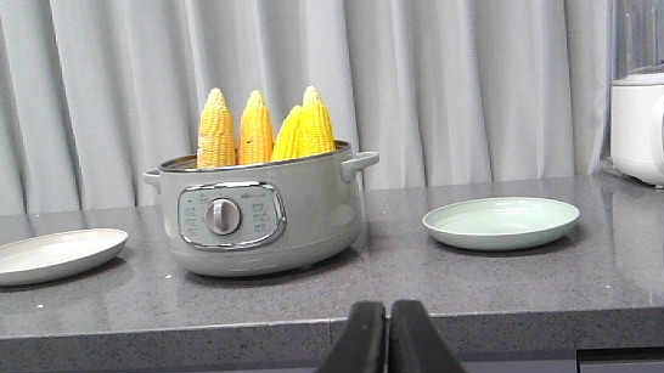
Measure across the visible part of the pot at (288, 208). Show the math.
Physical span ≈ 22.9 cm
Edge pixels: (165, 220), (360, 202)
Span in the image = √((360 − 165)² + (220 − 202)²) = 196 px
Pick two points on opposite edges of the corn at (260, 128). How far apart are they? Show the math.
Physical span ≈ 4.3 cm
Edge pixels: (241, 127), (273, 130)
Span in the image = √((273 − 241)² + (130 − 127)²) = 32 px
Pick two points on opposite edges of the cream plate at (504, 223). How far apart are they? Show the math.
Physical span ≈ 19.2 cm
Edge pixels: (425, 223), (574, 223)
Span in the image = 574 − 425 = 149 px
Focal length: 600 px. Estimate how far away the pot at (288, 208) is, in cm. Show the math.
Distance from the camera = focal length × physical span / span in the image = 600 × 22.9 / 196 = 70.1 cm
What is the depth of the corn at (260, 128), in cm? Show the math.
Distance from the camera = focal length × physical span / span in the image = 600 × 4.3 / 32 = 80.6 cm
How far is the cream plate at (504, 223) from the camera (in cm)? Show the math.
Distance from the camera = focal length × physical span / span in the image = 600 × 19.2 / 149 = 77.3 cm
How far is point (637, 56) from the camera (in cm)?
102.8
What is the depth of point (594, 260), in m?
0.66
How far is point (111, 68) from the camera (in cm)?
120.8
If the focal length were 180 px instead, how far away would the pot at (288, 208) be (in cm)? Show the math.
Distance from the camera = focal length × physical span / span in the image = 180 × 22.9 / 196 = 21.0 cm
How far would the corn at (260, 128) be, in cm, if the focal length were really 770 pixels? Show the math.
Distance from the camera = focal length × physical span / span in the image = 770 × 4.3 / 32 = 103.5 cm
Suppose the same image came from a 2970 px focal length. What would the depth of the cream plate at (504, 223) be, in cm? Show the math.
Distance from the camera = focal length × physical span / span in the image = 2970 × 19.2 / 149 = 382.7 cm
